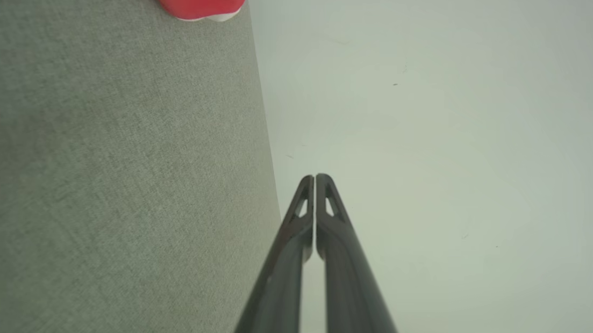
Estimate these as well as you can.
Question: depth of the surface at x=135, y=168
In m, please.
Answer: That's 0.186 m.

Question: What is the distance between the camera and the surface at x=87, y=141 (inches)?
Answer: The camera is 6.0 in from the surface at x=87, y=141.

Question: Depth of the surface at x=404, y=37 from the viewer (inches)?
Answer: 20.9 in.

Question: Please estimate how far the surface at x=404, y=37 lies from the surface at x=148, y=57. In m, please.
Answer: About 0.505 m.

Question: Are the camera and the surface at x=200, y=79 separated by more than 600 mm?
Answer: No

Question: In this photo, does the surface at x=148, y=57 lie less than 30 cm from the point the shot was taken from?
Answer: Yes

